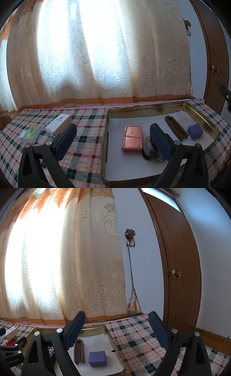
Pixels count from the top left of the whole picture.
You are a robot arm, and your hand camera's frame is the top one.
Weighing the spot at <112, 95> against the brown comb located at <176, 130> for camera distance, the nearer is the brown comb located at <176, 130>.
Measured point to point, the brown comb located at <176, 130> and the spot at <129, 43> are 341 millimeters apart.
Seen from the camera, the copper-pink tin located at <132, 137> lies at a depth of 181 millimeters.
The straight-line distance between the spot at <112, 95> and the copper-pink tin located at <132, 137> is 225 millimeters.
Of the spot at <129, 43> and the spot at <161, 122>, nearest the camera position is the spot at <161, 122>.
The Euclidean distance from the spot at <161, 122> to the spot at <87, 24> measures 437 millimeters.
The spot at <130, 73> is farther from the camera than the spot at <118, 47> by 58 millimeters.
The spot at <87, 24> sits 244 millimeters from the camera.
